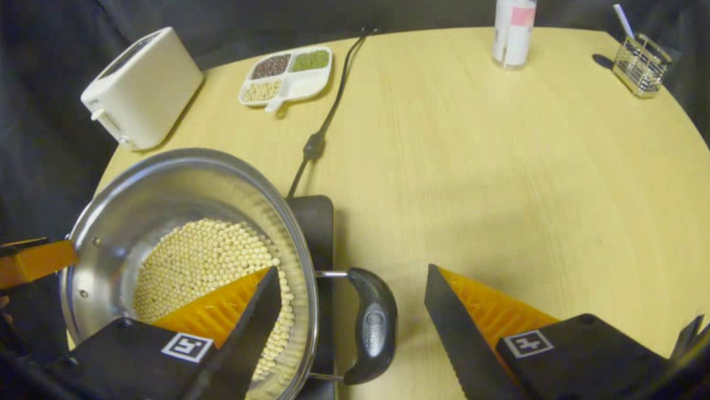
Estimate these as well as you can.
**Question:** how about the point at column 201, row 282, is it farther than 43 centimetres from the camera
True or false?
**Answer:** false

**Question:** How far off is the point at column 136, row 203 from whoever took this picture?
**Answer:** 22.2 centimetres

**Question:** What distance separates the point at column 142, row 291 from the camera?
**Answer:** 22.1 centimetres

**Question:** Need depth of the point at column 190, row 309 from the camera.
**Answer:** 10.2 centimetres

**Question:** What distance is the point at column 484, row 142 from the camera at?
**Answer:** 32.7 centimetres

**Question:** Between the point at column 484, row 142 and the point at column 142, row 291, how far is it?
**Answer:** 42.7 centimetres

